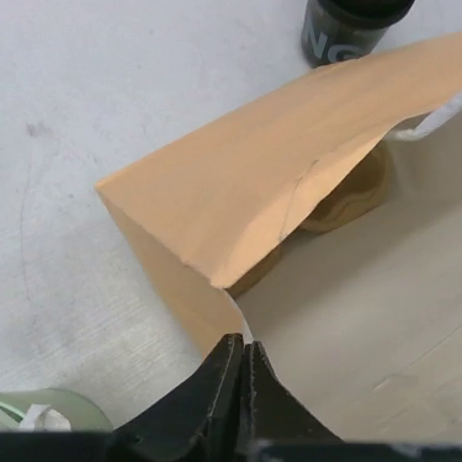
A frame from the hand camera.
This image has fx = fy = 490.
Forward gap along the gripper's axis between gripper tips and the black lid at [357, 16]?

319 mm

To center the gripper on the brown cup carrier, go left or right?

right

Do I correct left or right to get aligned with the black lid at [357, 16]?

right

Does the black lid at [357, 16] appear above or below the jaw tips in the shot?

above

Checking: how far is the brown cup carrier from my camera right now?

371 mm

